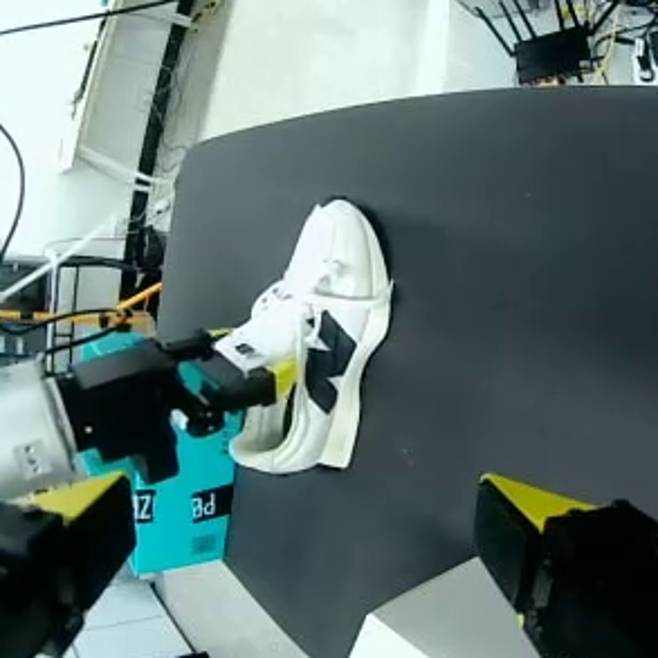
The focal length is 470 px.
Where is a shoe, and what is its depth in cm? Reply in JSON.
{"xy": [315, 329], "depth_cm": 46.3}
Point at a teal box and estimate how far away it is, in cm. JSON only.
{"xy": [180, 513], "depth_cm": 63.6}
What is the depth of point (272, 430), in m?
0.490
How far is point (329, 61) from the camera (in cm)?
178.9
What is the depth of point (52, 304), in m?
2.575
